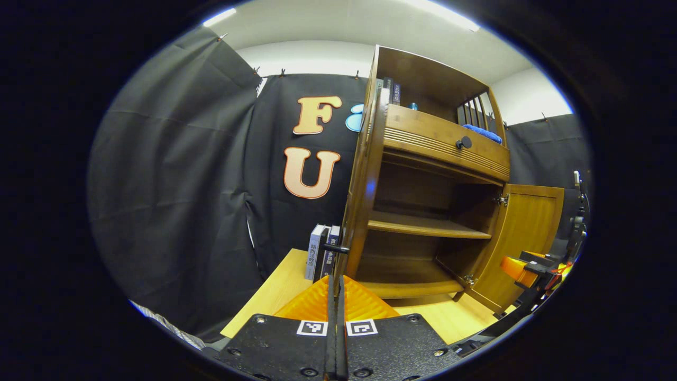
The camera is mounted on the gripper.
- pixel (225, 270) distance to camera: 0.638 metres
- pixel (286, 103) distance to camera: 0.675 metres
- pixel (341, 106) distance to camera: 0.679 metres
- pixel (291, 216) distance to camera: 0.722 metres
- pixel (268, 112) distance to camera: 0.693 metres
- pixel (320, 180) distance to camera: 0.708 metres
